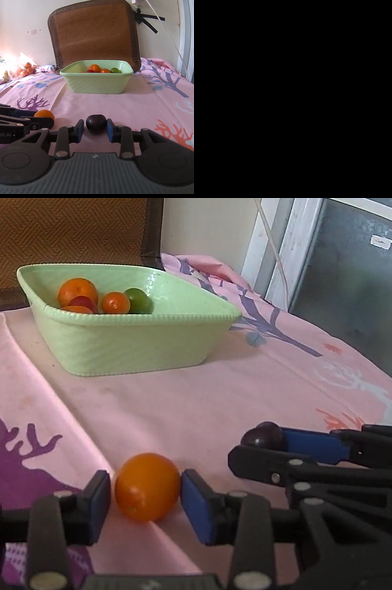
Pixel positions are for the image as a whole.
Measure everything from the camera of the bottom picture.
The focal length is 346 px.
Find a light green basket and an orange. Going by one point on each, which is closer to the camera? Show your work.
Light green basket: at (122, 348), depth ~ 24.4 cm
Orange: at (147, 486), depth ~ 14.2 cm
Depths: 14.2 < 24.4
Closer to the camera: orange
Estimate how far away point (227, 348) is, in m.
0.351
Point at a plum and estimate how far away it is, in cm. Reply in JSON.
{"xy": [263, 435], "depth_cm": 19.7}
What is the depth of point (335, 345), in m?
0.452
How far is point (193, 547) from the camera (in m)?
0.149
